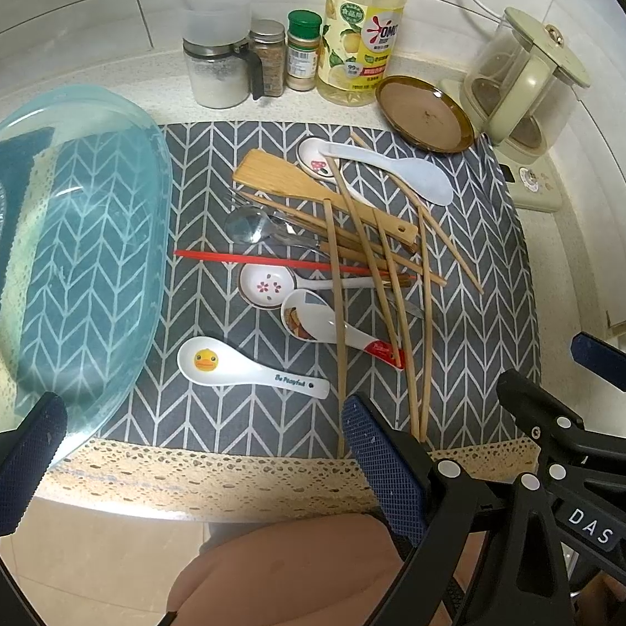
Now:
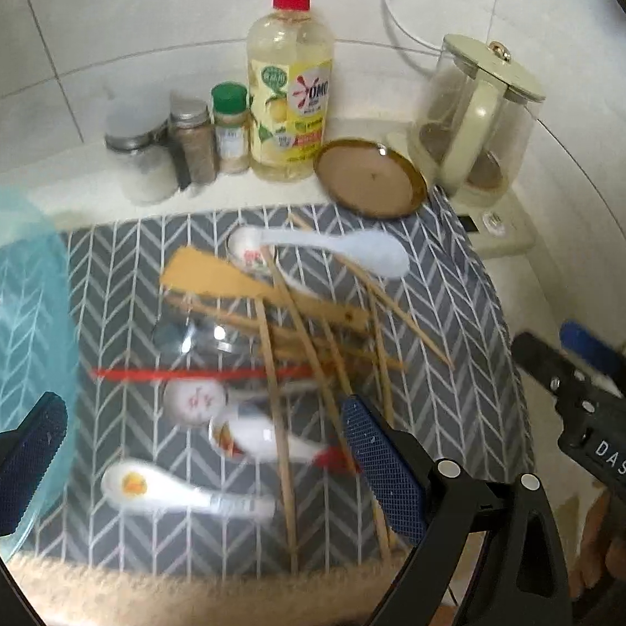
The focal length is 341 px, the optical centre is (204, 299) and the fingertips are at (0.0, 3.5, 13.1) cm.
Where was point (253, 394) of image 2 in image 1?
[318, 283]
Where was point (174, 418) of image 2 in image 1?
[246, 298]
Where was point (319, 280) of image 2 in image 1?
[376, 195]
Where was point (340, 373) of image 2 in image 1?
[392, 276]
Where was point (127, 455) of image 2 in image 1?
[200, 333]
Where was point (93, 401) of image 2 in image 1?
[168, 282]
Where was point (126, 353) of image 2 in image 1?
[202, 239]
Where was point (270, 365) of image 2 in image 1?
[335, 259]
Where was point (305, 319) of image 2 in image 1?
[364, 225]
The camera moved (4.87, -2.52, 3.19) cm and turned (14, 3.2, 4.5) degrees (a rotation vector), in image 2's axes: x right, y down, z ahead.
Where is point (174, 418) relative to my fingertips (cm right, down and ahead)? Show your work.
Match in image 1: (246, 298)
Lens distortion: small
With the camera's turn undone = (246, 298) rotated by (-14, -3.2, -4.5) degrees = (231, 380)
Disparity in x = 231 - 174 = 57 px
Pixels from centre = 231 - 204 = 27 px
Depth = (focal length × move right - pixels from centre × move ahead) / disparity = (341 × 4.87 - 27 × 3.19) / 57 = (1660.67 - 86.13) / 57 = 1574.54 / 57 = 27.6 cm
Right of the camera ≈ -2.6 cm
Down from the camera ≈ 10.0 cm
From the fingertips = (right, down, depth) - fingertips = (-2.6, 10.0, 27.6) - (0.0, 3.5, 13.1) = (-2.6, 6.5, 14.5) cm
Between the fingers? no
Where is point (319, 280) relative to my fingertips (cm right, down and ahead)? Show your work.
Match in image 1: (376, 195)
Lens distortion: too large to triangulate
Estimated depth ≈ 32.1 cm
Right of the camera ≈ 11.2 cm
Down from the camera ≈ -1.8 cm
From the fingertips = (right, down, depth) - fingertips = (11.2, -1.8, 32.1) - (0.0, 3.5, 13.1) = (11.2, -5.3, 19.0) cm
Between the fingers? no
